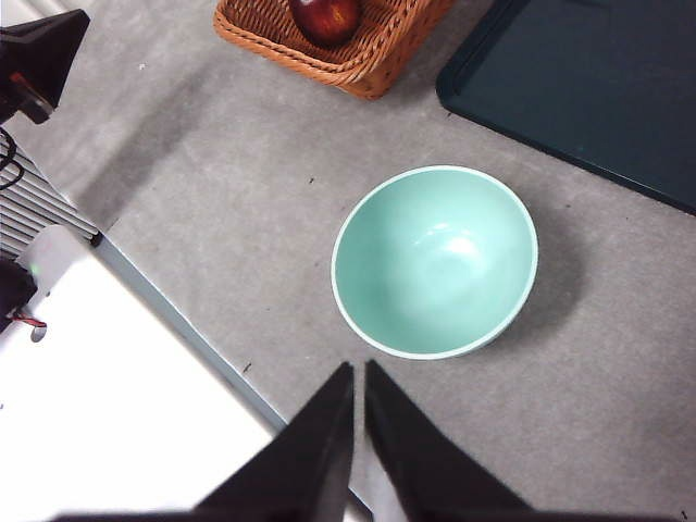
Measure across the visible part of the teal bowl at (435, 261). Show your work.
True size ≈ 11.8 cm
Edges: (332, 263), (537, 263)
Apparent size = 537 - 332 = 205 px
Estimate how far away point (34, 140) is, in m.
0.579
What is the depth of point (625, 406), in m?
0.266
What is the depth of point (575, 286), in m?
0.300
